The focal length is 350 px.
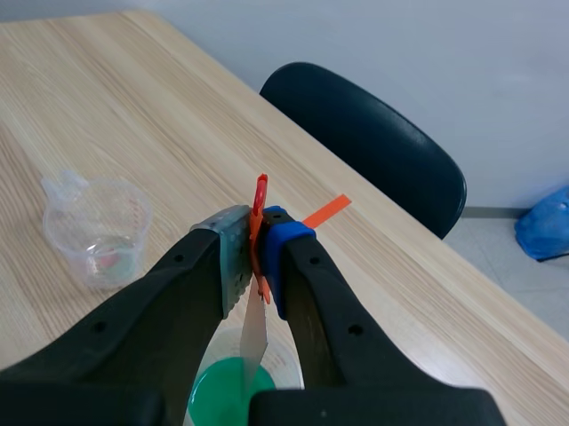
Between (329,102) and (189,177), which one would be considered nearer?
(189,177)

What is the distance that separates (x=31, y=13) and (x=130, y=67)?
0.311 meters

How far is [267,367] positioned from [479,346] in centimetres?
26.7

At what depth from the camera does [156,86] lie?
1.999 ft

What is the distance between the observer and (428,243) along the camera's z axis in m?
0.515

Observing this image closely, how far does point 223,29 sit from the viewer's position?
2.743 ft

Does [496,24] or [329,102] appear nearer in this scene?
[329,102]

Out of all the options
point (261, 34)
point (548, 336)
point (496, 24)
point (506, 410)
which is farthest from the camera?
point (496, 24)

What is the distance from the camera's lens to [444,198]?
53.7 centimetres

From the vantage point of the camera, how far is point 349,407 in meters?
0.043

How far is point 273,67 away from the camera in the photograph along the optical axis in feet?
3.054

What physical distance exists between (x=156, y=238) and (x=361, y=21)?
2.509 feet

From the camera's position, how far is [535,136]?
1290 millimetres

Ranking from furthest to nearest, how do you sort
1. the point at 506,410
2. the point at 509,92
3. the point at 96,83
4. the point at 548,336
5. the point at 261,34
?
the point at 509,92
the point at 261,34
the point at 96,83
the point at 548,336
the point at 506,410

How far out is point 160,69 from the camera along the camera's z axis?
646mm

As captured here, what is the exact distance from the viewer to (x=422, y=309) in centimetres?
44.0

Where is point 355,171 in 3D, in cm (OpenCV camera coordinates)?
(11.0, -6.6, 58.6)

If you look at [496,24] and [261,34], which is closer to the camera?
[261,34]

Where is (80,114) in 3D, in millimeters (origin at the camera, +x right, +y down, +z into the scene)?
(-317, -146, 521)

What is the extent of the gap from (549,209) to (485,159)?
1.504ft

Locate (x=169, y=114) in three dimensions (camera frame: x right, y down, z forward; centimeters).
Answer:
(-19.8, -15.8, 57.0)

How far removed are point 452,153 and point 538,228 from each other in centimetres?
63.5

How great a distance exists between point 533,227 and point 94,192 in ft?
5.851
